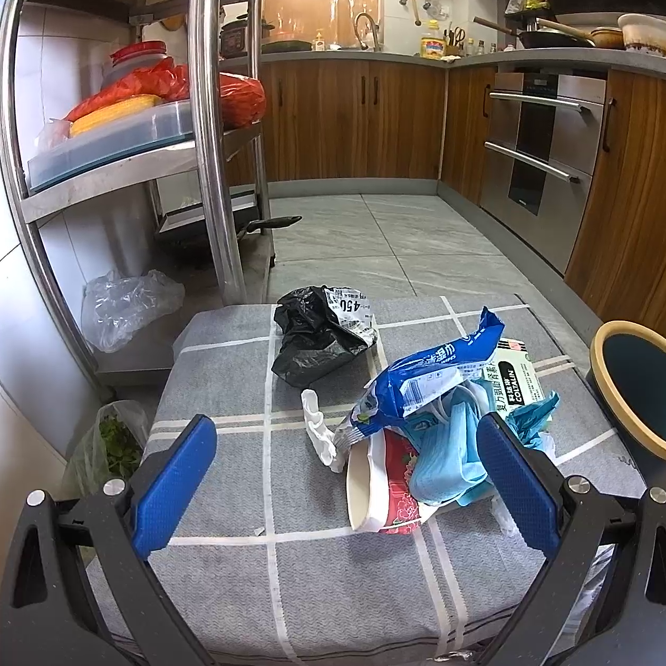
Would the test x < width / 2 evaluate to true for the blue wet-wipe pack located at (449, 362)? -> no
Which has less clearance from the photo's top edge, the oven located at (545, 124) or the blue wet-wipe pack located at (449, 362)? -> the oven
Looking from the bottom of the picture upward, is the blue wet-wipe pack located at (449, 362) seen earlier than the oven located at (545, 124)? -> yes
